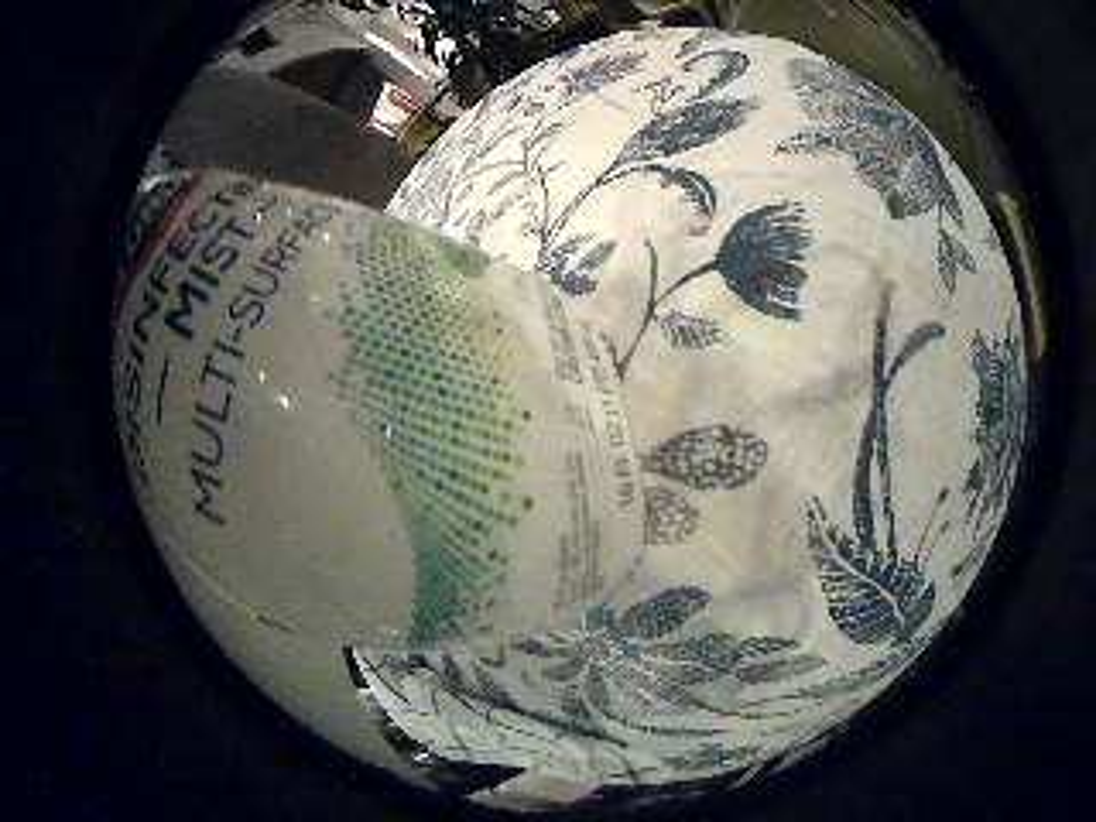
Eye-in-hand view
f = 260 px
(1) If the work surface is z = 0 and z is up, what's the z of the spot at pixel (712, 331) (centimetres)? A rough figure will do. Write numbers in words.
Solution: Zero centimetres
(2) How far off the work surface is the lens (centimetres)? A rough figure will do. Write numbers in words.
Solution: Eight centimetres
